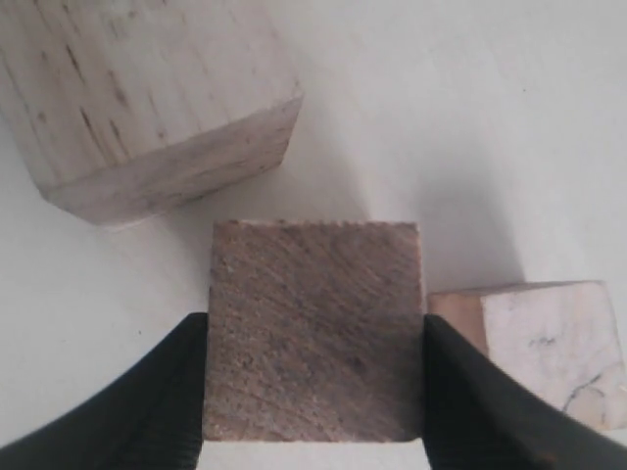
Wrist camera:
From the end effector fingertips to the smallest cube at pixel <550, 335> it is 6.4 cm.
